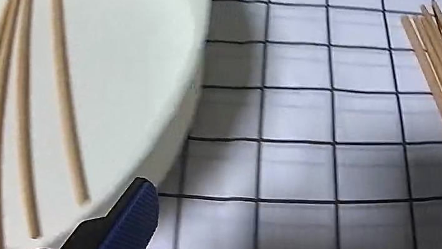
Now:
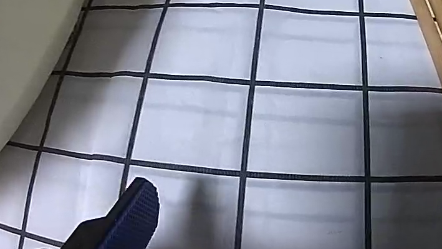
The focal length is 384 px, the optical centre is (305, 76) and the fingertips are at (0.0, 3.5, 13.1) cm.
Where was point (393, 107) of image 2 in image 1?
[418, 154]
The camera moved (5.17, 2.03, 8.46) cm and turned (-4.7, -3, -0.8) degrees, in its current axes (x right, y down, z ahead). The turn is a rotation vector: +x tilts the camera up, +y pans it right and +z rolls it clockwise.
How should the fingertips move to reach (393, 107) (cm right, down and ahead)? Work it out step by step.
Same point in image 1: (418, 154)
Lens distortion: too large to triangulate
Depth ≈ 15.6 cm
Right of the camera = (x - centre x) * depth / focal length = (393 - 305) * 15.6 / 384 = 3.6 cm
Down from the camera = (y - centre y) * depth / focal length = (107 - 76) * 15.6 / 384 = 1.3 cm
Offset = (right, down, depth) - fingertips = (3.6, 1.3, 15.6) - (0.0, 3.5, 13.1) = (3.6, -2.2, 2.5) cm
Would closing now pinch that exact spot? no
